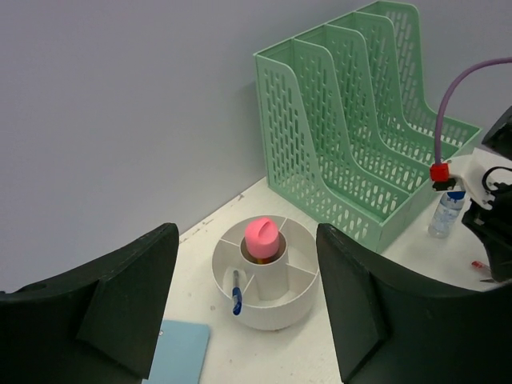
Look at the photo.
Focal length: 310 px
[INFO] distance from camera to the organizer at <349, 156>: 53.6 centimetres.
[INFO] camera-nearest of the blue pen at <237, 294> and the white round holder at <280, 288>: The blue pen.
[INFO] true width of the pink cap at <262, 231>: 4.0 centimetres.
